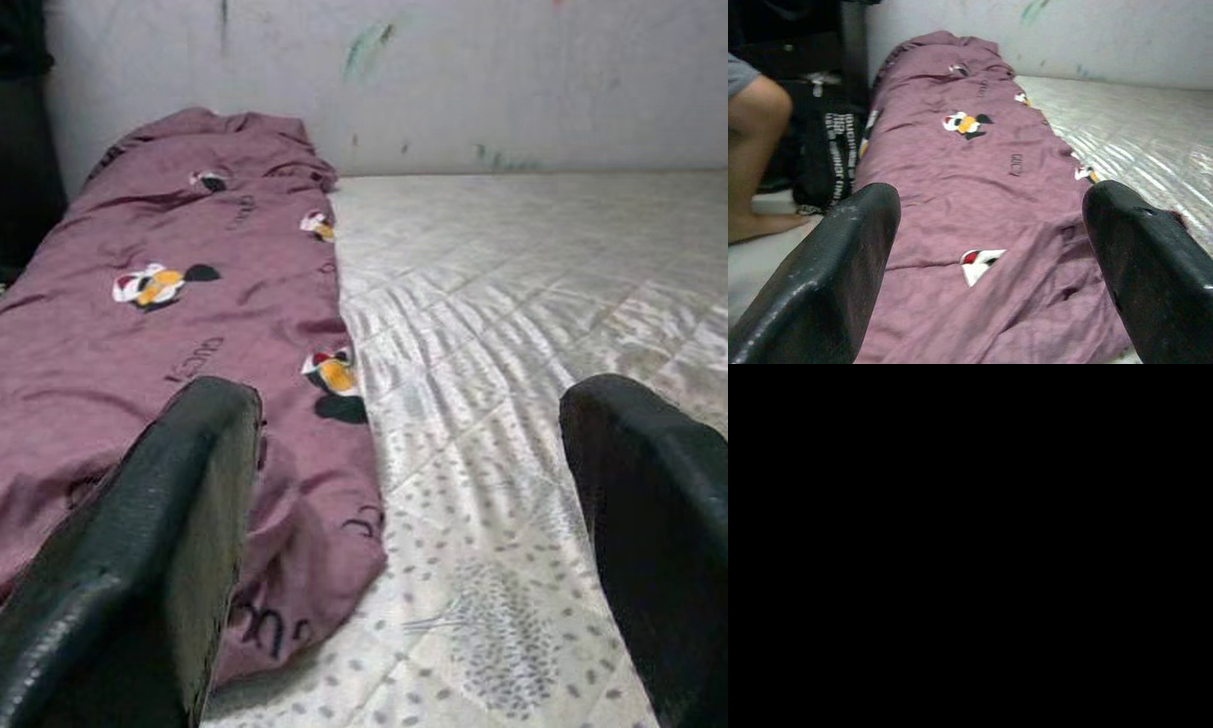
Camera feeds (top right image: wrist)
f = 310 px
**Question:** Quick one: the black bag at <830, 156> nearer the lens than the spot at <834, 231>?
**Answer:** No

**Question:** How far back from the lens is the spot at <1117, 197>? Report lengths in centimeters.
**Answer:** It's 8.4 centimeters away.

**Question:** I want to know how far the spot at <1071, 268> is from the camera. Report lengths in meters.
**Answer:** The spot at <1071, 268> sits about 0.381 meters away.

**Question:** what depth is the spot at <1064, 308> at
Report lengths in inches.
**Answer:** Roughly 12.1 inches.

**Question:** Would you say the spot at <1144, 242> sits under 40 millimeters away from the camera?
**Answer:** No

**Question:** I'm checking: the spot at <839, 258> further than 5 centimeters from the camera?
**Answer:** Yes

